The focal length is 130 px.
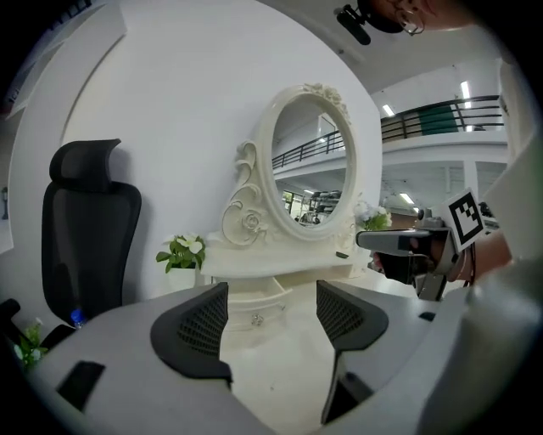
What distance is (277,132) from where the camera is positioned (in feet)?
1.34

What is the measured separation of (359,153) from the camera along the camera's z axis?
0.55m

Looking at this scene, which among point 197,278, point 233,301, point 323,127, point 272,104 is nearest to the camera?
point 233,301

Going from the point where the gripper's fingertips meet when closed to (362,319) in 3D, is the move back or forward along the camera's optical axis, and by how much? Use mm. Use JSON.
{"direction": "back", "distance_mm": 70}

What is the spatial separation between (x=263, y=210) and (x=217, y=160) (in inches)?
9.17

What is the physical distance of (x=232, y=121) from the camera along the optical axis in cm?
38.4

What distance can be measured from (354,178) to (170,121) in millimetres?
823

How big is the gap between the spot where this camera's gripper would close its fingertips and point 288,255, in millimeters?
355

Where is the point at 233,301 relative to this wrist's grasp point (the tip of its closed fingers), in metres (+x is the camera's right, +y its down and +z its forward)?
(-0.068, 0.084, 0.073)

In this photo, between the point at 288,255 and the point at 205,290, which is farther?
the point at 288,255

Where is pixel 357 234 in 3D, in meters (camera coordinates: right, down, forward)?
(0.138, 0.028, 0.180)

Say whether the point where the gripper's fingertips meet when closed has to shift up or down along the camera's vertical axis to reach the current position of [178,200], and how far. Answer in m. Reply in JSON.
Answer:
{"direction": "up", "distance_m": 0.107}

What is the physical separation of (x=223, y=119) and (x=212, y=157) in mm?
149

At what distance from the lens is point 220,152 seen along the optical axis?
393mm

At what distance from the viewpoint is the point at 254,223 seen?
370 mm

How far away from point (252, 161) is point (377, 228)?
69.1cm

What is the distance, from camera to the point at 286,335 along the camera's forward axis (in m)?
0.21

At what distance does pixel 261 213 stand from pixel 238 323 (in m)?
0.29

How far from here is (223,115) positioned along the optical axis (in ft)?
1.22

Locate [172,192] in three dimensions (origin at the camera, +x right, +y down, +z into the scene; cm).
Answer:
(-32.3, -8.2, 35.8)

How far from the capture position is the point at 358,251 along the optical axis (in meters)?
0.68

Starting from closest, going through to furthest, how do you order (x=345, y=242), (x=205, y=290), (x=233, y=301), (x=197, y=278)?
(x=205, y=290)
(x=233, y=301)
(x=197, y=278)
(x=345, y=242)

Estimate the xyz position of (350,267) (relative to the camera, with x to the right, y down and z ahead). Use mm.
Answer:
(345, 216, 479)

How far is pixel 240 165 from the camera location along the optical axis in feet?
1.13

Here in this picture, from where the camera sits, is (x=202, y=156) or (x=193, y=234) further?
(x=202, y=156)

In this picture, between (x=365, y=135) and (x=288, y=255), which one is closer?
(x=288, y=255)

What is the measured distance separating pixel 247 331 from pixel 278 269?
15.7 cm
